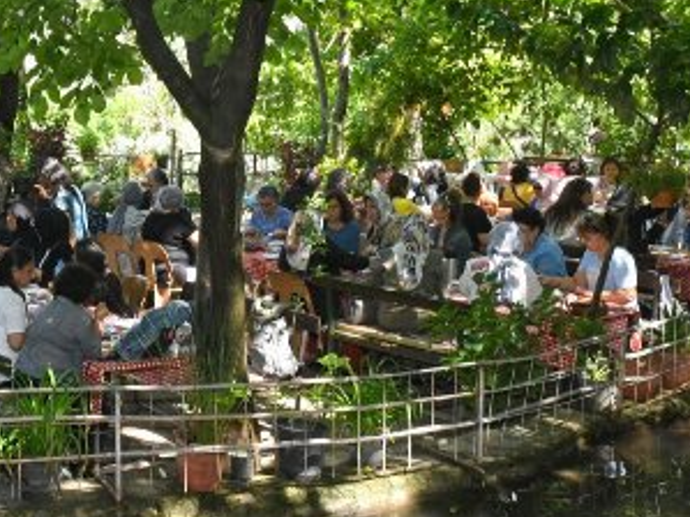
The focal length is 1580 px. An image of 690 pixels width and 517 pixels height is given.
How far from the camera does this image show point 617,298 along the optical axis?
41.3 feet

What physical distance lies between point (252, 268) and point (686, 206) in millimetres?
5018

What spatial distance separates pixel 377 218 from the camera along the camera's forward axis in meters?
17.0

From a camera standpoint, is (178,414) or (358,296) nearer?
(178,414)

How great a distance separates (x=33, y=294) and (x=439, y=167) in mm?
11085

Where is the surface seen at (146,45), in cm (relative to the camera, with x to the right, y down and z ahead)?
(-126, -136, 997)

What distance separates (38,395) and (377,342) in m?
3.54

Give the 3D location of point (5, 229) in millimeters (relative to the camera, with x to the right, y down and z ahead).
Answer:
(-3652, -301, 16803)

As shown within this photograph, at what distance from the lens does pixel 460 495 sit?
411 inches

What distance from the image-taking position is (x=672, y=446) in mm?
11936

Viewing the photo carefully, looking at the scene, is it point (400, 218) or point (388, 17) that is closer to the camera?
point (400, 218)

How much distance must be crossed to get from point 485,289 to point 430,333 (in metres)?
0.96

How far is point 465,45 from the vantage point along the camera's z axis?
17.5 m

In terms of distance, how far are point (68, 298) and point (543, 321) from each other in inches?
139

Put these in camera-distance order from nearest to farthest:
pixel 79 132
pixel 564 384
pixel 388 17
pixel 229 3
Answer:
1. pixel 229 3
2. pixel 564 384
3. pixel 388 17
4. pixel 79 132

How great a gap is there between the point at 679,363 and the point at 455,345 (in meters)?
2.09

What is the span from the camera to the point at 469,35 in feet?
48.6

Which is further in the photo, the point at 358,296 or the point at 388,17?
the point at 388,17

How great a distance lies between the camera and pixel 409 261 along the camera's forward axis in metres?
14.1

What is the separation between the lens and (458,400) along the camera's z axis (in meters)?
11.0

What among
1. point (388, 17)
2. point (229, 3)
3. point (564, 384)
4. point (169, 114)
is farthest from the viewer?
point (169, 114)

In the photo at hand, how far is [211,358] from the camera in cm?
1079

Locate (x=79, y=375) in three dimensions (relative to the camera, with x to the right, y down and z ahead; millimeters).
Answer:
(-1720, 761, 10204)
